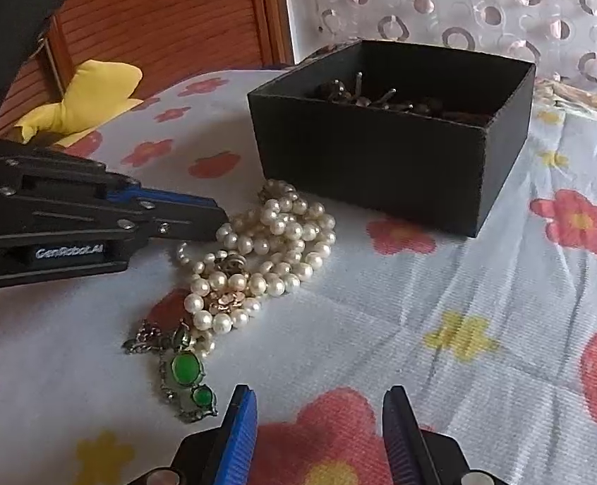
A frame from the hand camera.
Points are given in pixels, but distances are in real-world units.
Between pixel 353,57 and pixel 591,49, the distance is 188.7 cm.
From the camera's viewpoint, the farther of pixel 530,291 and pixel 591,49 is pixel 591,49.
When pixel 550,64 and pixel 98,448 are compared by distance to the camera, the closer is pixel 98,448.
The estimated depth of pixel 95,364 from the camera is 16.7 cm.
